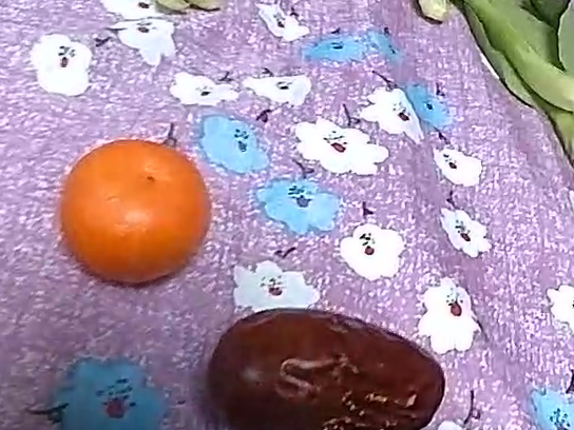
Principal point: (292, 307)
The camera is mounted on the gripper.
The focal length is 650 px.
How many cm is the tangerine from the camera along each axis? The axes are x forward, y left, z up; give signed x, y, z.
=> (13.3, 3.3, 2.2)
